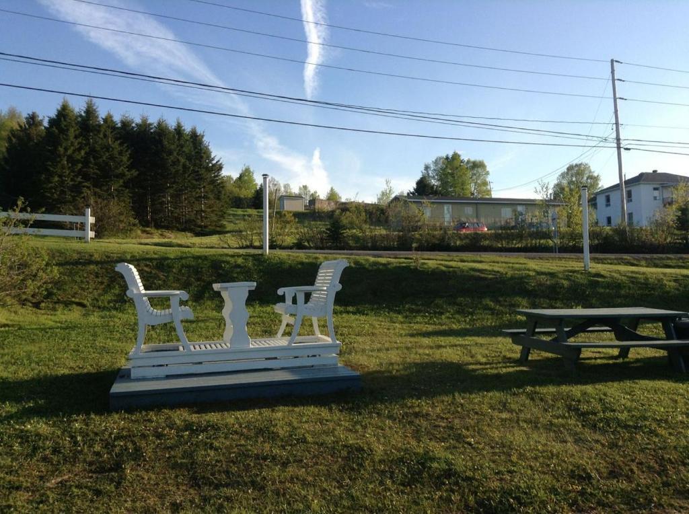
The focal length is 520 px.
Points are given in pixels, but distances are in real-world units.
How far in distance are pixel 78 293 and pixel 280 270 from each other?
4.59 meters

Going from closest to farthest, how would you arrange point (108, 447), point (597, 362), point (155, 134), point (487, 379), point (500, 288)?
1. point (108, 447)
2. point (487, 379)
3. point (597, 362)
4. point (500, 288)
5. point (155, 134)

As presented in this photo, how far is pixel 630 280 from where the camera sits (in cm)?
1284

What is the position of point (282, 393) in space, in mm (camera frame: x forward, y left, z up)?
(4824, 574, -1277)

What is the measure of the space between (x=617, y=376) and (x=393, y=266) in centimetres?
819

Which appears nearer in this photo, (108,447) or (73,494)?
(73,494)

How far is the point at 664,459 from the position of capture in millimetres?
3455

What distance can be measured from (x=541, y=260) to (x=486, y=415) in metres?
14.2

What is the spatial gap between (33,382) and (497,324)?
25.1ft

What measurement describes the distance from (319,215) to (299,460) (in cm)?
4007

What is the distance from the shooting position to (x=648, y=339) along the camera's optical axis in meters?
6.89

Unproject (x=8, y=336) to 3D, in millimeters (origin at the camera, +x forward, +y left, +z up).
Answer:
(7770, 5050, -1198)

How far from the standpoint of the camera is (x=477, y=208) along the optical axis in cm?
5234

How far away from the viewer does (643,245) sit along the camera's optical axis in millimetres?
22250

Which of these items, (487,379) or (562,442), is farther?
(487,379)

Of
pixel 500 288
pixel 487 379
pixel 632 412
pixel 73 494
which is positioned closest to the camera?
pixel 73 494

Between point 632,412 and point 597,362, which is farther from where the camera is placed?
point 597,362

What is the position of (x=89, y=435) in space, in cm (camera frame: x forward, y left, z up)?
(386, 190, -133)

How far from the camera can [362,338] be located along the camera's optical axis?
8.14 m

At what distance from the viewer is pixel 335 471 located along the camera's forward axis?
3.32 meters

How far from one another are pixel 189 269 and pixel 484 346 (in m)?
7.76

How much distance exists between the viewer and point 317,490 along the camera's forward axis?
3.08m

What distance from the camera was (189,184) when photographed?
36312 mm
